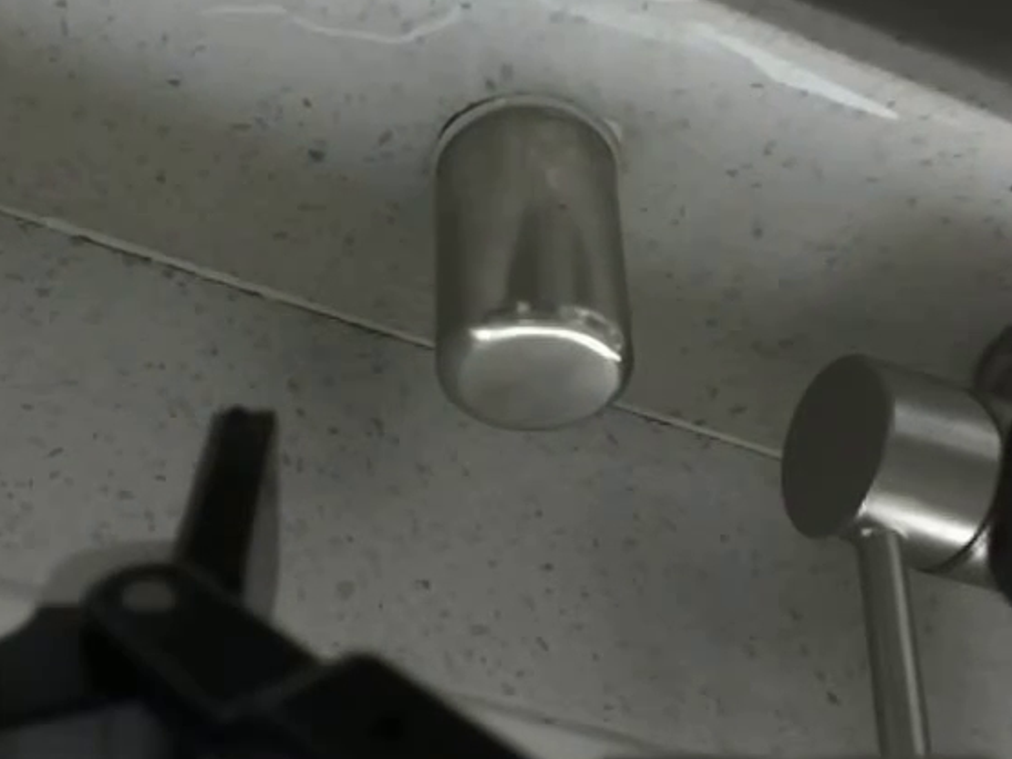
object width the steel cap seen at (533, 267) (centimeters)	4.0
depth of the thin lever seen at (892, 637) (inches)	11.1
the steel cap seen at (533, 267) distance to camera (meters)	0.277
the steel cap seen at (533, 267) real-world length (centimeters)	7.6
